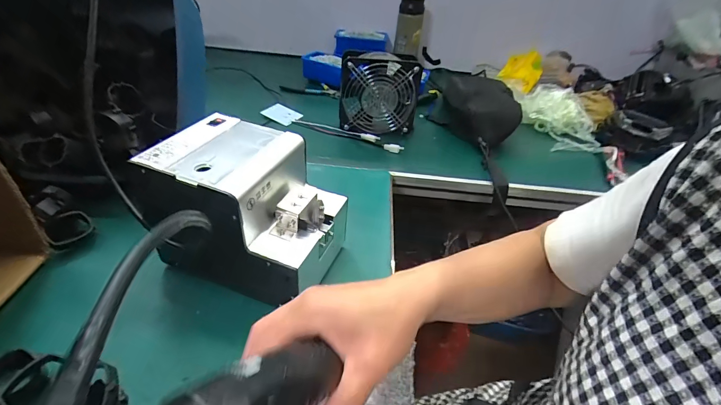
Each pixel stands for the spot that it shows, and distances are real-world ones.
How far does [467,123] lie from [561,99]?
0.740ft

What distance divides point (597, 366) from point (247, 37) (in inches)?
57.31

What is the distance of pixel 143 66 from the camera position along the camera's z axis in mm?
459

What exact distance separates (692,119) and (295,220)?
97.7cm

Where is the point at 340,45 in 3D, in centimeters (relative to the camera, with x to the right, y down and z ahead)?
(-5.6, -44.1, 98.9)

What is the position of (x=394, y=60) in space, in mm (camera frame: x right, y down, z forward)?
(63, -260, 647)

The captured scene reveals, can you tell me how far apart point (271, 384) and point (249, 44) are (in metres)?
1.410

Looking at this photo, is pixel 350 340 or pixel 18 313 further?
pixel 18 313

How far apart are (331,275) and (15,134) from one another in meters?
0.446

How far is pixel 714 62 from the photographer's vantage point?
78.8 centimetres

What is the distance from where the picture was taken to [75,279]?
15.81 inches

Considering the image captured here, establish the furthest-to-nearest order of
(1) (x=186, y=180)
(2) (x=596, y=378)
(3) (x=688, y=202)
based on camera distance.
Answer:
(1) (x=186, y=180) → (2) (x=596, y=378) → (3) (x=688, y=202)

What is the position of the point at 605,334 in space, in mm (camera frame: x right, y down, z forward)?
(163, 88, 235)

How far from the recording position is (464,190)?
0.622 metres

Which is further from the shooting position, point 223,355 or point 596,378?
point 223,355

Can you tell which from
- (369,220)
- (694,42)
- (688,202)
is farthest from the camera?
(694,42)

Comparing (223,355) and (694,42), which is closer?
(223,355)

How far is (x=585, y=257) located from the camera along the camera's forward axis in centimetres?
27.5

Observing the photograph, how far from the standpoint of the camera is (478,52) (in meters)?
0.957

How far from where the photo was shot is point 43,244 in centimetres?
39.7

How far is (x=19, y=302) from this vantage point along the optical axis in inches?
14.76

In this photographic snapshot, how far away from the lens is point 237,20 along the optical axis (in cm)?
125.7

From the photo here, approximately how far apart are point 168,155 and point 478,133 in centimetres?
59.3
